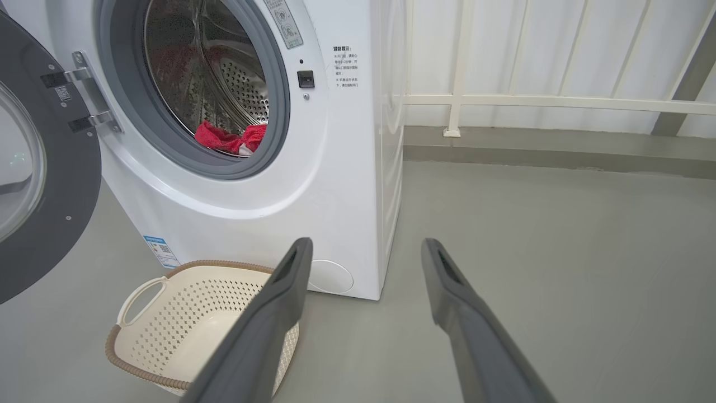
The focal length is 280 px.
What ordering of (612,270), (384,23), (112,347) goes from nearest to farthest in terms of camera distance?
(384,23), (112,347), (612,270)

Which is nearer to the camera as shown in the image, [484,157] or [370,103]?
[370,103]

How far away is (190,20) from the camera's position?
2.018 feet

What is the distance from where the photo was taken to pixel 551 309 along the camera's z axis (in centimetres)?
52.5

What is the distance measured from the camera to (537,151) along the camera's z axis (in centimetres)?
95.7

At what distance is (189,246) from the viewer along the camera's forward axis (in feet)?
1.983

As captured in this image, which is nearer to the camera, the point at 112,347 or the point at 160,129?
the point at 112,347

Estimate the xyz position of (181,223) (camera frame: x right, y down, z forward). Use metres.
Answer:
(-0.354, 0.048, 0.562)

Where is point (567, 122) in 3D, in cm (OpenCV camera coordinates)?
(85.3, -31.3, 108.4)

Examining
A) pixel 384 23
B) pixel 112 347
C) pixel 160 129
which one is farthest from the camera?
pixel 160 129

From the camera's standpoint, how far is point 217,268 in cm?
53.2

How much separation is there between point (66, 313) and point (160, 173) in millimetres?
463

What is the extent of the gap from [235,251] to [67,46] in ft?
1.415

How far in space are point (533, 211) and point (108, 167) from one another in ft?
3.339

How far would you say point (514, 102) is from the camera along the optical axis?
3.262ft

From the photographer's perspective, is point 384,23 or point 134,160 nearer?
point 384,23

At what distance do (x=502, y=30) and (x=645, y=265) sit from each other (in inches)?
32.07

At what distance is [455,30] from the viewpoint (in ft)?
3.084

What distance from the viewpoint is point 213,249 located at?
59.0 cm

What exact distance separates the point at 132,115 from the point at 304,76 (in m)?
0.326

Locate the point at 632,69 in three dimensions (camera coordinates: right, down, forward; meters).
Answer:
(0.950, -0.446, 0.889)

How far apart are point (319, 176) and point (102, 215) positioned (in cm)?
102.8

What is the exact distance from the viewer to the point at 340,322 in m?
0.544
